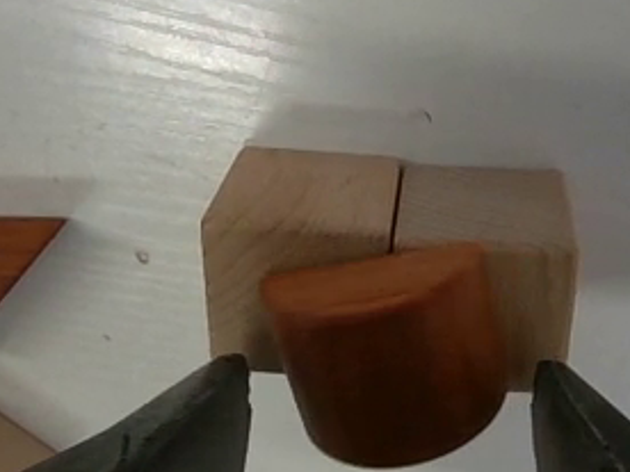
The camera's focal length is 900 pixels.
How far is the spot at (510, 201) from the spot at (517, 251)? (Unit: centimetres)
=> roughly 1.5 cm
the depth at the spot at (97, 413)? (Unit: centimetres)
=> Roughly 20.7 cm from the viewpoint.
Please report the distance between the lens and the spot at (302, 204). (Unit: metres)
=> Roughly 0.148 m from the viewpoint.
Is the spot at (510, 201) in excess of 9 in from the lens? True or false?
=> False.
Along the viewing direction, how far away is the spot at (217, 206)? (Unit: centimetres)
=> 14.9 cm or so.
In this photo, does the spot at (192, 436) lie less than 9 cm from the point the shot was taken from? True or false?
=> False.
